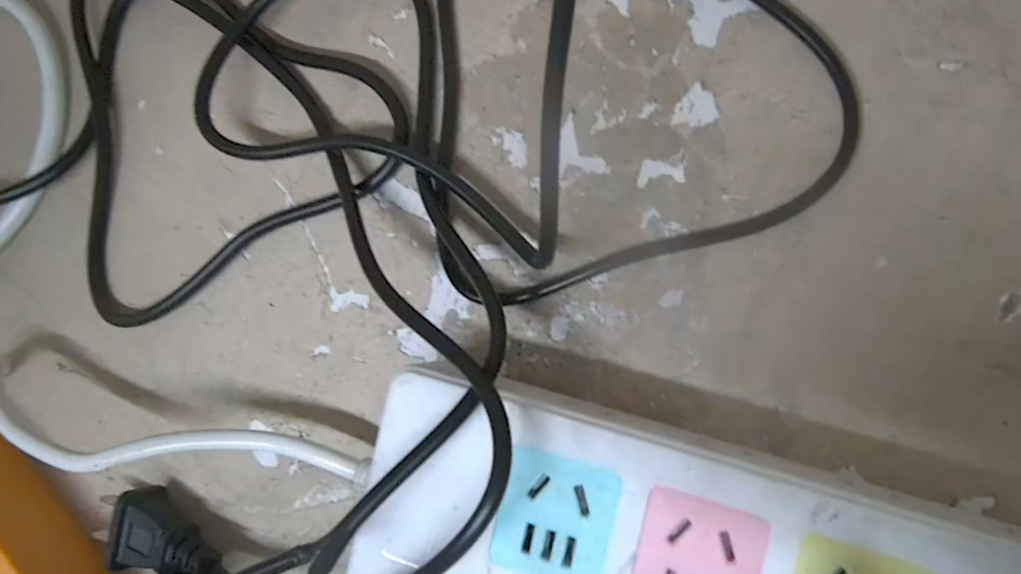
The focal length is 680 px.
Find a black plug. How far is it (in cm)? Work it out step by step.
Position in the image: (156, 541)
Edge pixels: (111, 525), (199, 534)
Size in the image = √((199 - 111)² + (534 - 525)²) = 88 px
Real size ≈ 3.1 cm
Depth = focal length · real size / size in the image = 680 · 3.1 / 88 = 24.0 cm
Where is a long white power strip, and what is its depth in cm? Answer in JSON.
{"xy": [645, 516], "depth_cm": 18.9}
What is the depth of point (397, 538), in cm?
20.4
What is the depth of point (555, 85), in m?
0.234
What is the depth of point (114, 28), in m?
0.272
